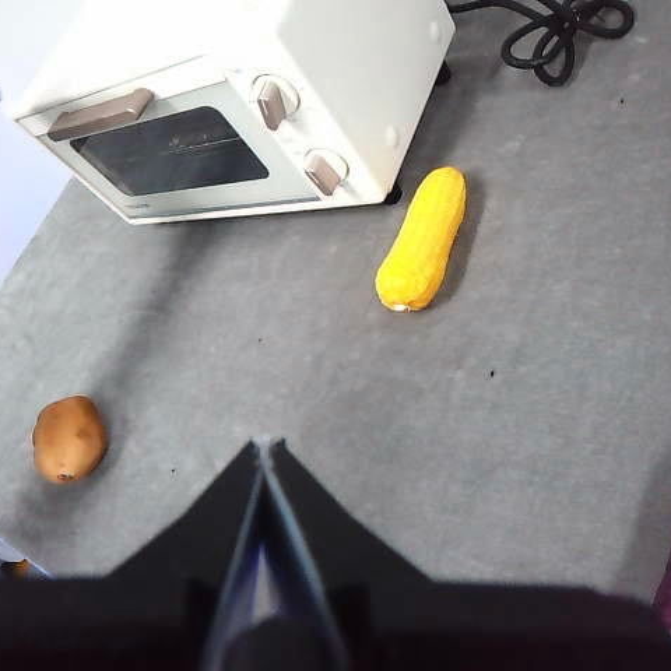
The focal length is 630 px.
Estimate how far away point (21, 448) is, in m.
0.681
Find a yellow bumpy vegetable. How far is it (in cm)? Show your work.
Pixel: (413, 269)
Edges: (401, 228), (449, 251)
Size in pixels = √((449 - 401)² + (251 - 228)²) = 53 px
Actual size ≈ 3.9 cm
Distance = focal length × actual size / size in pixels = 630 × 3.9 / 53 = 46.4 cm
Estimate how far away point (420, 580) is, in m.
0.077
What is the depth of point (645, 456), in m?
0.340
